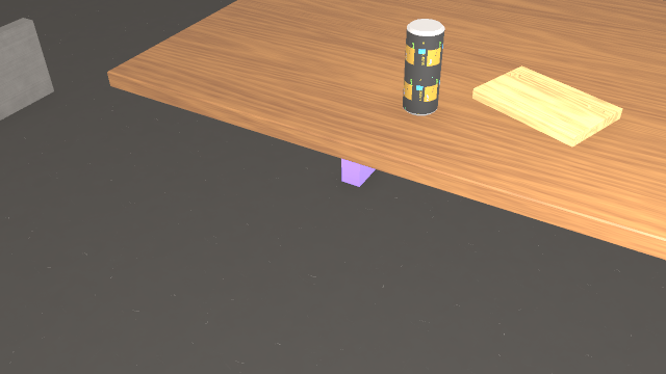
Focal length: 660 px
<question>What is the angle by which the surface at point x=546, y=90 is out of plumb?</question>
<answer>roughly 90 deg</answer>
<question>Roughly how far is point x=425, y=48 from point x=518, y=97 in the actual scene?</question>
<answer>roughly 7 inches</answer>
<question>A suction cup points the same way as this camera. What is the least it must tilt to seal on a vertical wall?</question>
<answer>roughly 37 deg</answer>
